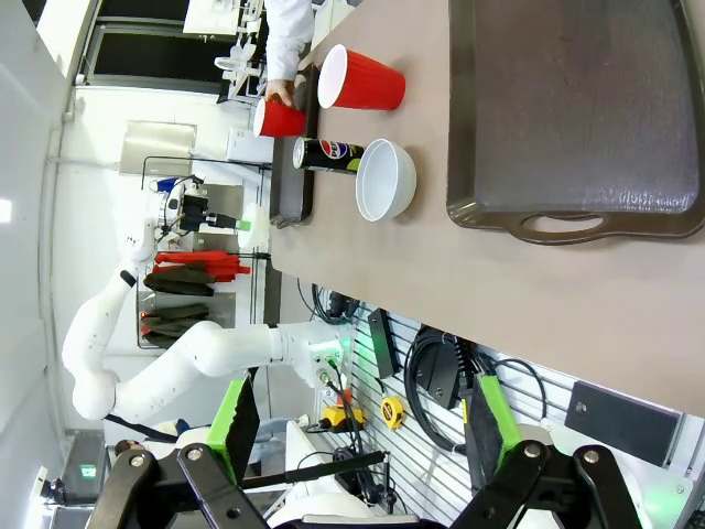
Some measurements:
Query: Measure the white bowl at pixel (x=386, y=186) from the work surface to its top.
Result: 0.050 metres
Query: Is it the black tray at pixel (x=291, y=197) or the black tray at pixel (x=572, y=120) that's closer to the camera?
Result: the black tray at pixel (x=572, y=120)
